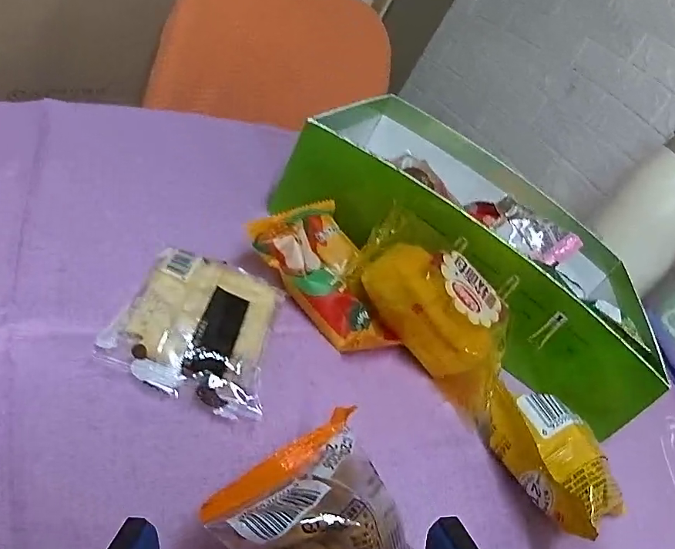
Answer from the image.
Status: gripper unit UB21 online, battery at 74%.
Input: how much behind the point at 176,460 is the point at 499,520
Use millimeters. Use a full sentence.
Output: Compared with the point at 176,460, the point at 499,520 is farther from the lens by 45 millimetres.
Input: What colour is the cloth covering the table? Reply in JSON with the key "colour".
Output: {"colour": "purple"}
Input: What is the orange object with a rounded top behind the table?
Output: A chair back
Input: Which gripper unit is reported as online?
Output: The gripper unit reported as online is UB21.
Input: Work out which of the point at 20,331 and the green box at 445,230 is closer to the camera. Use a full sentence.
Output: Of the point at 20,331 and the green box at 445,230, the camera is closer to the point at 20,331.
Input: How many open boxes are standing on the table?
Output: Just one
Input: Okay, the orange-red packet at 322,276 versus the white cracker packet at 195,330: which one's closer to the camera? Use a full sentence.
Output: Between the orange-red packet at 322,276 and the white cracker packet at 195,330, the one more in the foreground is the white cracker packet.
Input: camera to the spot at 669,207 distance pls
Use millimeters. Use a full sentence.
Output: The picture puts the spot at 669,207 at a depth of 498 millimetres.
